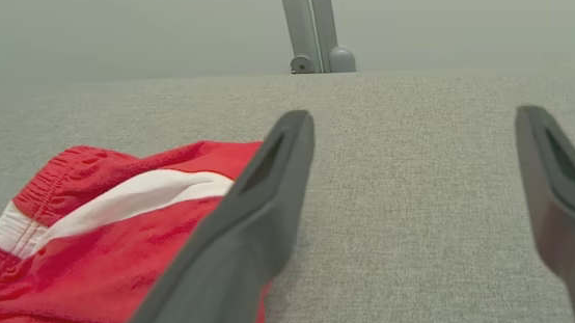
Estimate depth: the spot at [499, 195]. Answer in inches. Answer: 12.0
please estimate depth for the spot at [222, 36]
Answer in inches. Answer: 32.1
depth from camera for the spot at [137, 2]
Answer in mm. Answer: 814
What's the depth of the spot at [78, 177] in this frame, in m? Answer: 0.300
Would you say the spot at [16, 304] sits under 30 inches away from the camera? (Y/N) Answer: Y
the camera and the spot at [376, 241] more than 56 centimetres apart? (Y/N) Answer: N
